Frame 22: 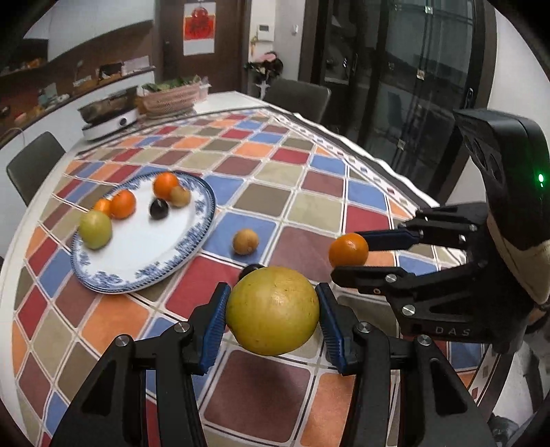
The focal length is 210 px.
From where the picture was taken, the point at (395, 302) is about 3.9 inches away.
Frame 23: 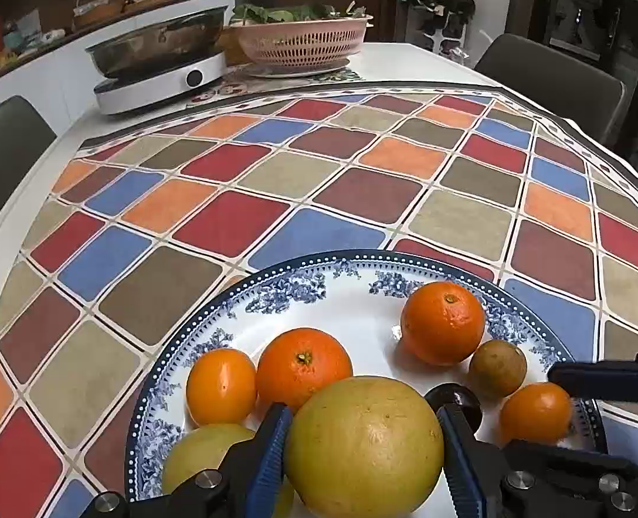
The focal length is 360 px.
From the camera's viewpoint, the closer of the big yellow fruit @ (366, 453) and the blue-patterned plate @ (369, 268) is the big yellow fruit.
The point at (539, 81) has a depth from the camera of 22.0 inches.
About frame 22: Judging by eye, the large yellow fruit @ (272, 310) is 3.5 inches from the camera.
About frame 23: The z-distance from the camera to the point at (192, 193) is 11.7 inches.
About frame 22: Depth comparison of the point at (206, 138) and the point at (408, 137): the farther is the point at (408, 137).
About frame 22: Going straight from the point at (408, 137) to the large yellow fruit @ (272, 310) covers 55.2 inches.
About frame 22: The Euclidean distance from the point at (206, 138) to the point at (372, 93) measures 50.2 inches.
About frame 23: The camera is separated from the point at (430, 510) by 4.4 inches.
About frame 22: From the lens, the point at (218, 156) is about 14.7 inches away.
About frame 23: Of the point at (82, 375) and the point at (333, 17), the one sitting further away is the point at (333, 17).
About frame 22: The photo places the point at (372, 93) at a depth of 42.5 inches.
